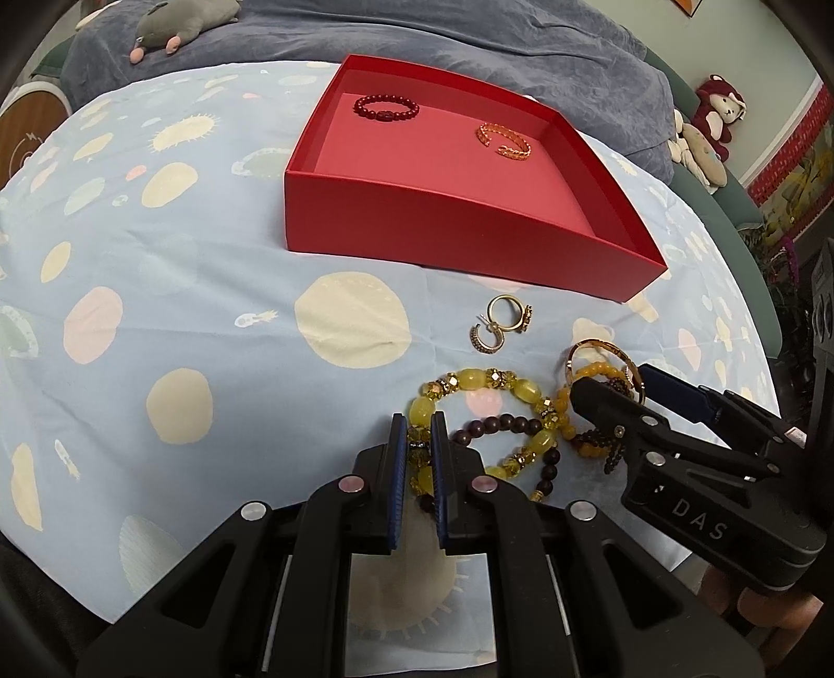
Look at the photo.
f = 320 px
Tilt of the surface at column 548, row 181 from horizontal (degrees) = 1 deg
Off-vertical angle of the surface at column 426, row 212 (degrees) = 0 deg
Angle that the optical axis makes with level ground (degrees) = 60 deg
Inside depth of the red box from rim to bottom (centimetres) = 4.8 centimetres
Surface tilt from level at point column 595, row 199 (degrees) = 88 deg
